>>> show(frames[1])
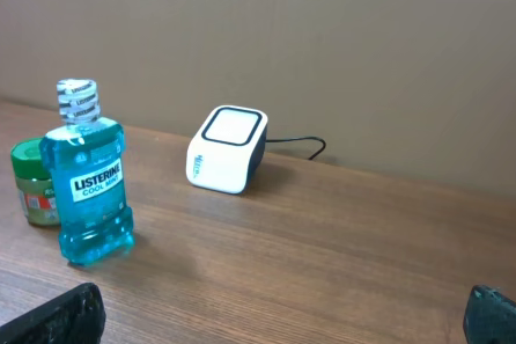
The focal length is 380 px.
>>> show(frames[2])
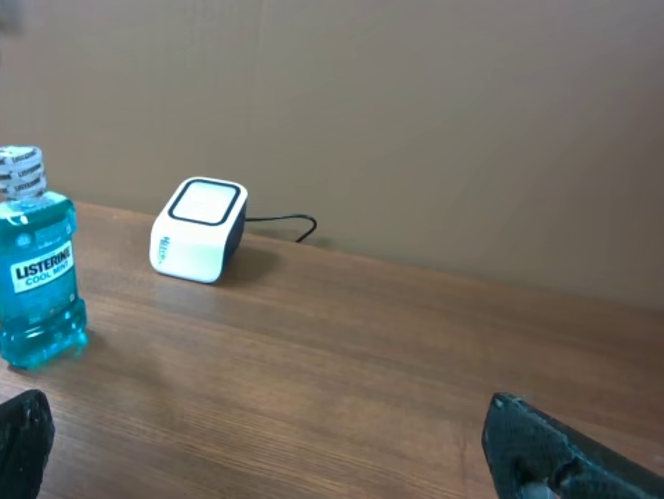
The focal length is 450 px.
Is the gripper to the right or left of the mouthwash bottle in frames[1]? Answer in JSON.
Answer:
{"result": "right"}
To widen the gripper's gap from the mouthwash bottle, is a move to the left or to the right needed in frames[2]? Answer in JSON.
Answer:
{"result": "right"}
